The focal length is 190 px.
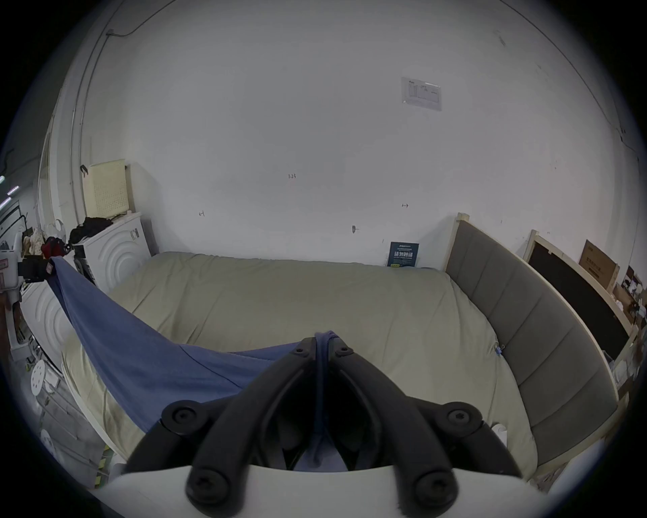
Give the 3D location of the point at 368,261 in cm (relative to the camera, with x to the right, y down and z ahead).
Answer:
(26.9, 1.7, 112.8)

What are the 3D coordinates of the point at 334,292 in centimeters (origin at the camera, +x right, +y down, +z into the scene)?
(4.8, 14.5, 82.4)

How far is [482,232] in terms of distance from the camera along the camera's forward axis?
681mm

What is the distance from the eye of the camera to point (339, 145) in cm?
85.5

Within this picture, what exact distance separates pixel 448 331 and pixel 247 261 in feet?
3.479

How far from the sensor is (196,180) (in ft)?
3.228

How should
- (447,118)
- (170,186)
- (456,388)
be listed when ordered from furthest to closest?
(170,186) > (447,118) > (456,388)

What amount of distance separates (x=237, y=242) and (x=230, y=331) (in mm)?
698

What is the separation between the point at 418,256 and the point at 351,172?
63.4cm

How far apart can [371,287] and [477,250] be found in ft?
1.781

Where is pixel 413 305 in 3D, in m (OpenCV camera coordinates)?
(0.373, 0.194, 0.723)

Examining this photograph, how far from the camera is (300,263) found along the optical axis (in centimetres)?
105.6

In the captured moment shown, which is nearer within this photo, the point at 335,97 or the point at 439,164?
the point at 335,97

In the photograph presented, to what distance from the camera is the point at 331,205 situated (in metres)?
1.001

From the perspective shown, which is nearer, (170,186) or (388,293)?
(388,293)

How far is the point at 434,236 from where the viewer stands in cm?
100.9

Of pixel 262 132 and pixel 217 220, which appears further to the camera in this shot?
pixel 217 220

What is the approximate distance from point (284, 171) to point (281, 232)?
1.138 ft

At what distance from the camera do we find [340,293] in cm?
81.4

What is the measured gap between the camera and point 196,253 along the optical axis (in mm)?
1215

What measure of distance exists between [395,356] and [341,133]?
99.2 cm

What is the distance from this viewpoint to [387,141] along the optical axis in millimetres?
817

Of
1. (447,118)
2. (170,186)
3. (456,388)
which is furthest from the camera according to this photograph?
(170,186)
